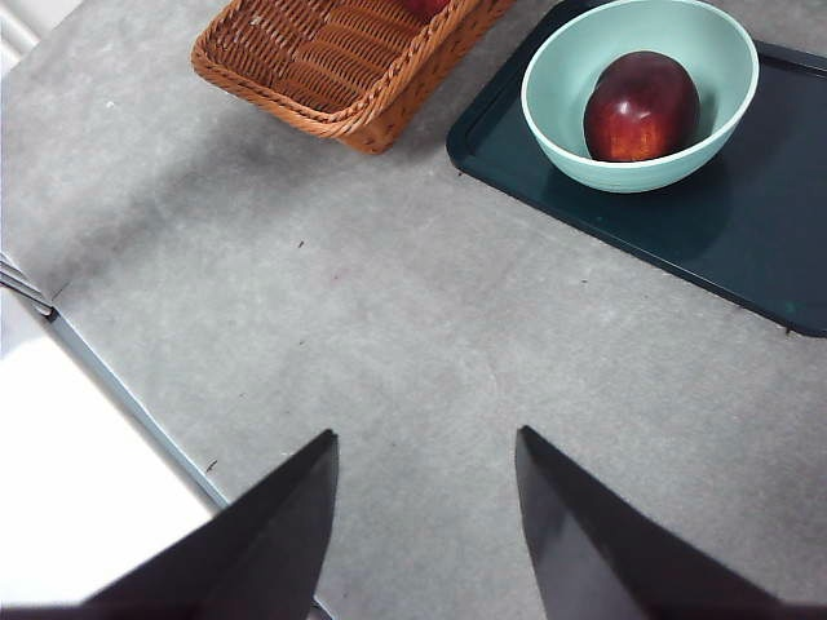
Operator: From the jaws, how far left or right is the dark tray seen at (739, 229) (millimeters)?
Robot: right 172 mm
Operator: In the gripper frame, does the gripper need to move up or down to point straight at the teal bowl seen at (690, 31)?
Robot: up
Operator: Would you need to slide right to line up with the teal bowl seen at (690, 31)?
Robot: yes
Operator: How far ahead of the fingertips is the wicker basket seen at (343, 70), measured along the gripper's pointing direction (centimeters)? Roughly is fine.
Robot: about 40 cm
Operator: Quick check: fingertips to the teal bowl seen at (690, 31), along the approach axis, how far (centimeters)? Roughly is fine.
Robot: about 26 cm
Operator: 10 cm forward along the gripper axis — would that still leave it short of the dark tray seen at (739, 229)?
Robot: yes
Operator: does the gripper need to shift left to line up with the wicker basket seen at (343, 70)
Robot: yes
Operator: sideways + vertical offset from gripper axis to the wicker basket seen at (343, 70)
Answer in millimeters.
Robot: left 64 mm, up 80 mm
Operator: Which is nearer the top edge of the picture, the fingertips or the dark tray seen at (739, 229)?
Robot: the dark tray seen at (739, 229)
